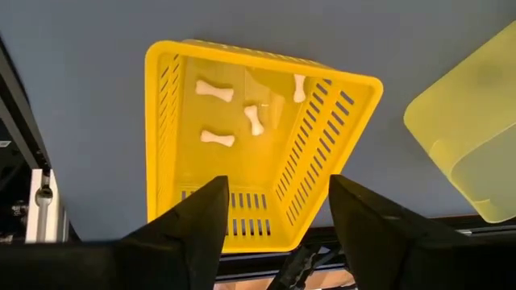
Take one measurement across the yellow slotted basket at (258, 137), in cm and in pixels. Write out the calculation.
Actual size ≈ 11.5 cm
Edges: (145, 134), (341, 170)
Size in pixels = sqrt((341 - 145)^2 + (170 - 134)^2) = 199 px
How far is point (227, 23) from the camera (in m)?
0.15
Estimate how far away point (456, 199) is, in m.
0.31
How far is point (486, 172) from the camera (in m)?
0.24
